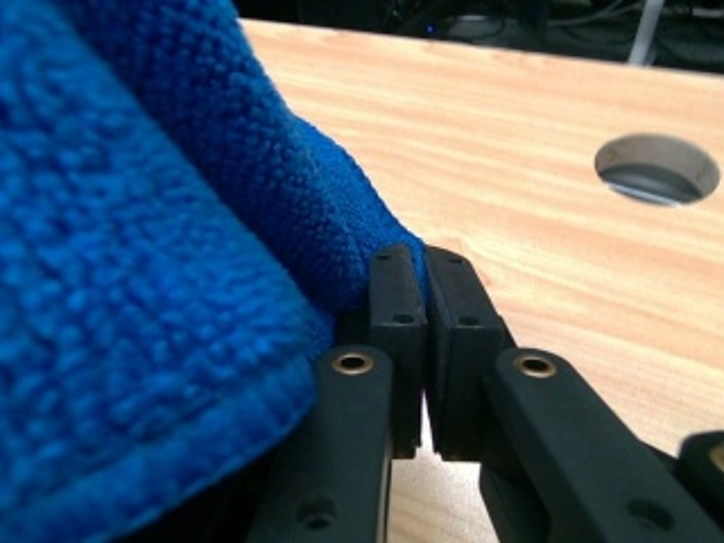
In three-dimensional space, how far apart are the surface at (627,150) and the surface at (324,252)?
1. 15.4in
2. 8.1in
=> 2
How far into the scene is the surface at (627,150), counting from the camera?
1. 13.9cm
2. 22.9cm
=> 2
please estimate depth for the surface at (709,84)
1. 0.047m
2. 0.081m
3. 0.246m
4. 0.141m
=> 3
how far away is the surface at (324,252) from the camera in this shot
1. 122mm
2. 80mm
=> 2
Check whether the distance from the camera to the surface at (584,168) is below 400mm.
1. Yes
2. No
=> 1
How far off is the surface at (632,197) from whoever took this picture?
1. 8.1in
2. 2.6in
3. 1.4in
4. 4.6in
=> 1
